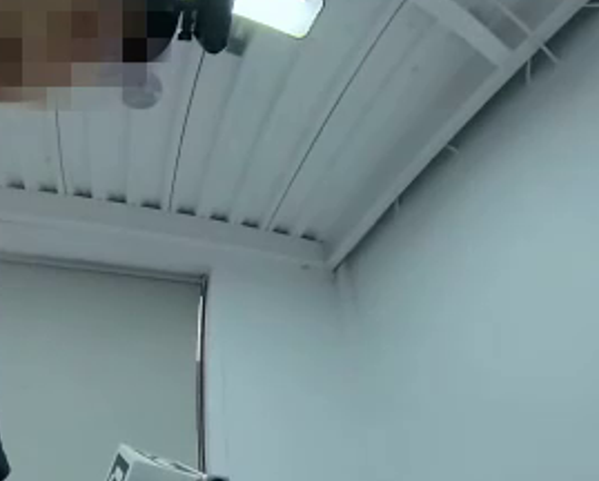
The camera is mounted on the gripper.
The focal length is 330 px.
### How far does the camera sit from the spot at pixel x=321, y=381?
Approximately 205.5 cm.

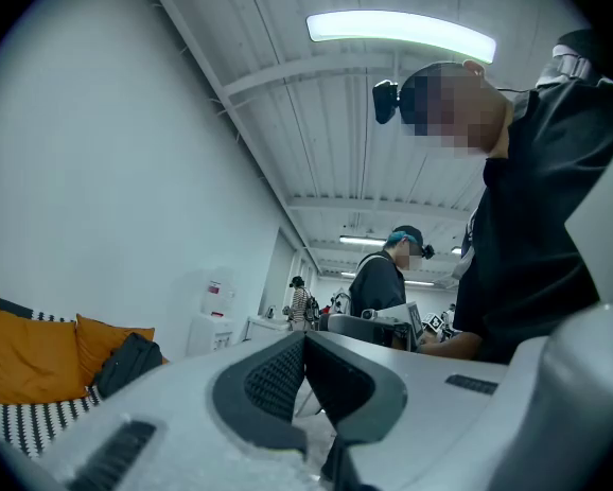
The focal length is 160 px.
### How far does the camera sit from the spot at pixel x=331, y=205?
Approximately 256.4 cm.

